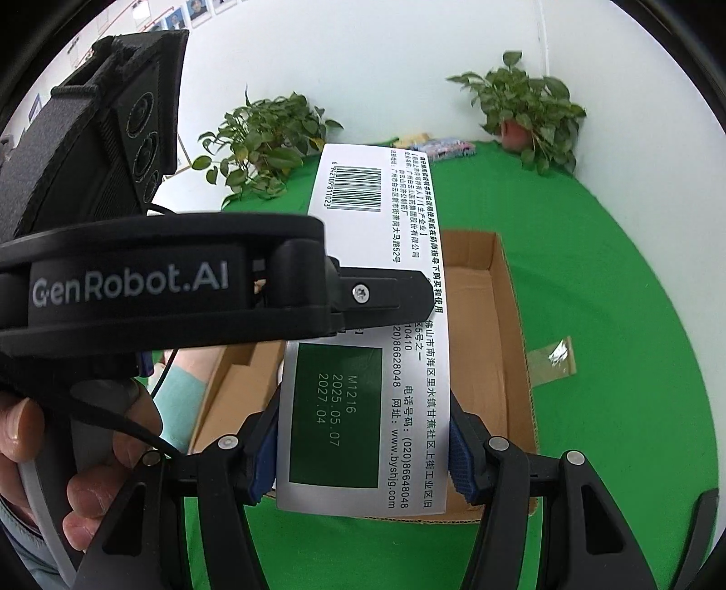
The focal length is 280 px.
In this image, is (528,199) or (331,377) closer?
(331,377)

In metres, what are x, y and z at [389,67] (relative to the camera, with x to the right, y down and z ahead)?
(0.096, -0.998, 0.844)

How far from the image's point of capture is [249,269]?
54 millimetres

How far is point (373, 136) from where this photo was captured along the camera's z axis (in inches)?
43.85

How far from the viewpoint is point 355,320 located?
3.31 inches

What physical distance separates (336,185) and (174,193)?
6.328 ft

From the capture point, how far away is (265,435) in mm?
81

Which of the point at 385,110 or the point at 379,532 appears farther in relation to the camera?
the point at 385,110

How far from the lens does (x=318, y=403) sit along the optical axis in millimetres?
95

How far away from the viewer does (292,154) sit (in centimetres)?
93.8

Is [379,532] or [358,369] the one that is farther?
[379,532]

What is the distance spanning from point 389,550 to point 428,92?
4.495 feet

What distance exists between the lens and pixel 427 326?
0.109 meters

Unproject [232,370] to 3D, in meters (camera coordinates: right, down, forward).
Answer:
(-0.175, 0.079, 0.333)

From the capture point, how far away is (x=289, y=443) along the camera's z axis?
0.089m

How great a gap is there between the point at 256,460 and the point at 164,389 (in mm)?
318

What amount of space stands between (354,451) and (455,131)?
1.318 m

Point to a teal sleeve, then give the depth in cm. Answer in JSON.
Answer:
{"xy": [182, 400], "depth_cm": 28.2}
